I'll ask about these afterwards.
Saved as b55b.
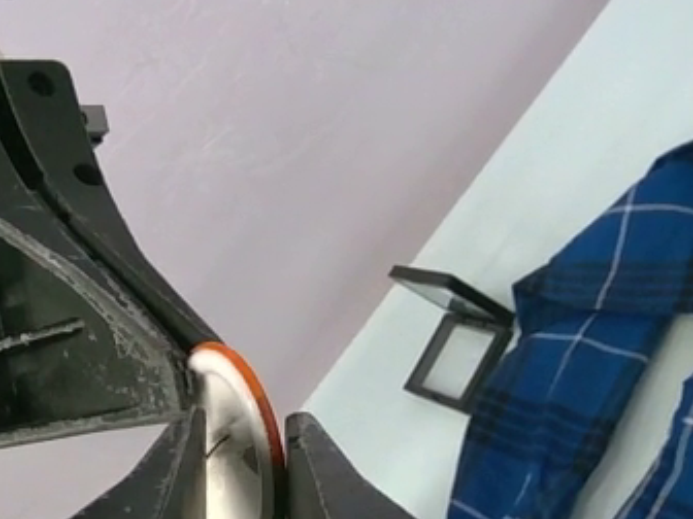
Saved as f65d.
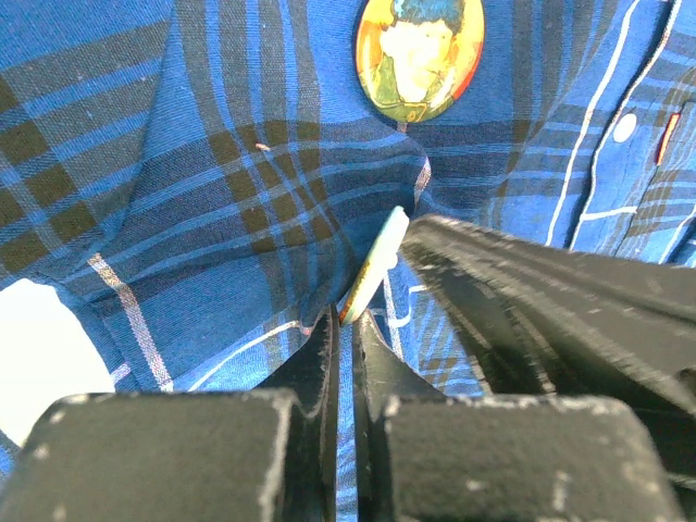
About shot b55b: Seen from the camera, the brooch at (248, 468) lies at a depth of 13.6 centimeters.
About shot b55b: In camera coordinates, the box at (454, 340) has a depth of 59.9 centimeters.
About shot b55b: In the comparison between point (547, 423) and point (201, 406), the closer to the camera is point (201, 406).
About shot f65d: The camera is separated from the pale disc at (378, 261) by 13.4 centimeters.
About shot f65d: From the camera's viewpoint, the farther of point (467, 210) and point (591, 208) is point (591, 208).
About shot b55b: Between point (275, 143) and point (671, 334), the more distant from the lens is point (275, 143).
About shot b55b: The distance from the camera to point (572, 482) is 43.4 centimeters.
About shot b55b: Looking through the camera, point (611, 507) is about 42.9 centimeters away.
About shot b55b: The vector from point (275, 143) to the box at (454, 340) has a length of 21.5 centimeters.
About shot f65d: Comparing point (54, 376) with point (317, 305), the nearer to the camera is point (54, 376).
